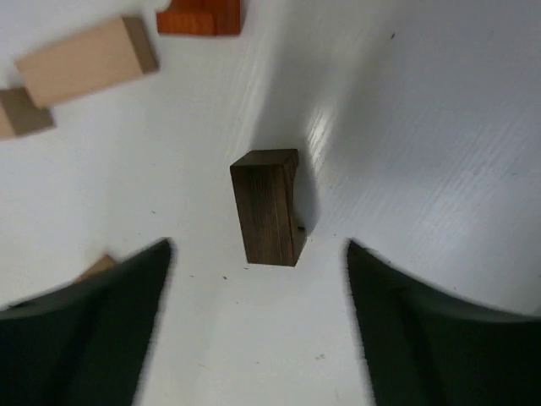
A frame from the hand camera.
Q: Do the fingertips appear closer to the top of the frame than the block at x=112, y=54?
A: no
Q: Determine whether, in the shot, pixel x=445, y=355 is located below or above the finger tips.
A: below
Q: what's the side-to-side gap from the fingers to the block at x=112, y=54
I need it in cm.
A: left by 8.2
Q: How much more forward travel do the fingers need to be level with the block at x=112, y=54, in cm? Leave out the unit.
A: 9.7
